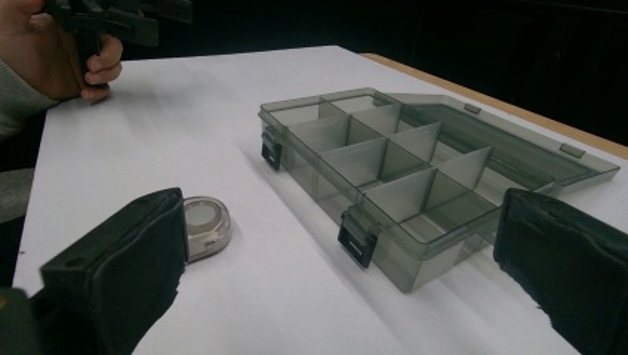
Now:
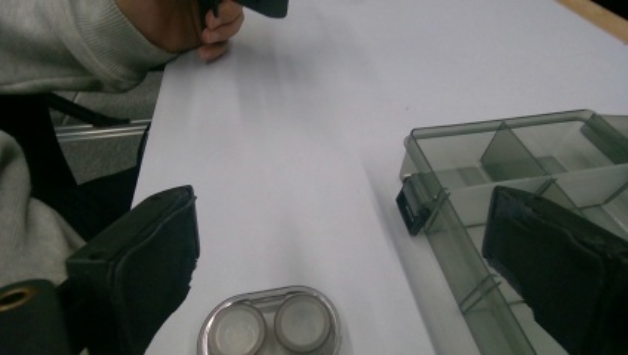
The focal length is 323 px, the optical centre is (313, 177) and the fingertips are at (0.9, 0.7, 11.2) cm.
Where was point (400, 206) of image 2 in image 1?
[265, 157]
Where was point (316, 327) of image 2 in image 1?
[209, 216]
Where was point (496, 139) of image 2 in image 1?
[322, 110]
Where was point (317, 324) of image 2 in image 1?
[210, 215]
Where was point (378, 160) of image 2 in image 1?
[247, 141]
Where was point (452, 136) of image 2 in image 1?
[292, 109]
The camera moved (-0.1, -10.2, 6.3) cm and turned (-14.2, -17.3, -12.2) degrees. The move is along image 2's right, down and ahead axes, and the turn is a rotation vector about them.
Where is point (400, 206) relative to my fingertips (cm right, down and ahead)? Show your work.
Match in image 1: (265, 157)
Lens distortion: small
With the camera's turn undone = (265, 157) rotated by (14.2, 17.3, 12.2) degrees = (378, 74)
Parallax in y = 74 - 206 = -132 px
Pixels from centre = 74 - 177 = -103 px
Depth = (focal length * move down - pixels from centre * move ahead) / parallax = (323 * (-10.2) - (-103) * 6.3) / (-132) = (-3294.6 - (-648.9)) / (-132) = -2645.7 / (-132) = 20.0 cm
Right of the camera = (x - centre x) * depth / focal length = (400 - 313) * 20.0 / 323 = 5.4 cm
Down from the camera = (y - centre y) * depth / focal length = (206 - 177) * 20.0 / 323 = 1.8 cm
Offset = (right, down, depth) - fingertips = (5.4, 1.8, 20.0) - (0.9, 0.7, 11.2) = (4.5, 1.1, 8.8) cm
Would closing now pinch that exact spot? no
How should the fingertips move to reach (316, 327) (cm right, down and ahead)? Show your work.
Match in image 1: (209, 216)
Lens distortion: small
With the camera's turn undone = (209, 216) rotated by (14.2, 17.3, 12.2) degrees = (312, 124)
Parallax in y = 124 - 327 = -203 px
Pixels from centre = 124 - 177 = -53 px
Depth = (focal length * move down - pixels from centre * move ahead) / parallax = (323 * (-10.2) - (-53) * 6.3) / (-203) = (-3294.6 - (-333.9)) / (-203) = -2960.7 / (-203) = 14.6 cm
Right of the camera = (x - centre x) * depth / focal length = (316 - 313) * 14.6 / 323 = 0.1 cm
Down from the camera = (y - centre y) * depth / focal length = (327 - 177) * 14.6 / 323 = 6.8 cm
Offset = (right, down, depth) - fingertips = (0.1, 6.8, 14.6) - (0.9, 0.7, 11.2) = (-0.8, 6.1, 3.4) cm
Would closing now pinch that exact spot? no
